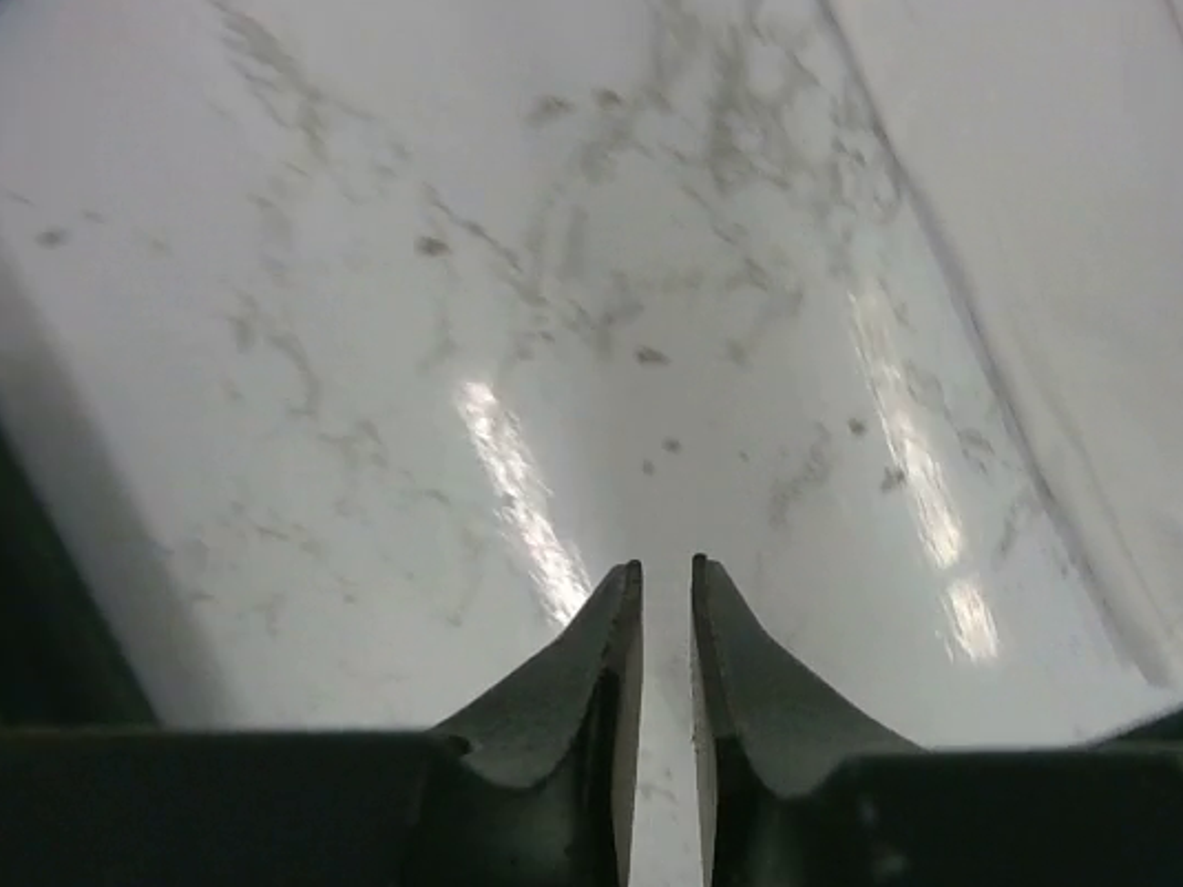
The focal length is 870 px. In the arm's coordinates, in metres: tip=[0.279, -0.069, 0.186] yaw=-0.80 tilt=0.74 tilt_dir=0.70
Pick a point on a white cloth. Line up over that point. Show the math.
White cloth: pixel (1135, 195)
Going straight down, the gripper lands at: (638, 459)
Offset right in the picture: about 0.185 m
Offset up in the picture: about 0.097 m
Picture right, in the arm's axes = (cos(yaw), sin(yaw)) = (cos(-0.80), sin(-0.80)) = (0.697, -0.717)
Picture up, in the arm's axes = (-sin(yaw), cos(yaw)) = (0.717, 0.697)
Move = offset right * picture right + offset up * picture up = 0.185 * (0.697, -0.717) + 0.097 * (0.717, 0.697) = (0.198, -0.065) m
New position = tip + move = (0.279, -0.069) + (0.198, -0.065) = (0.477, -0.134) m
Length of the move = sqrt(0.198^2 + (-0.065)^2) = 0.208 m
Lined up before moving (within 0.02 m)? 0.208 >= 0.02, so no
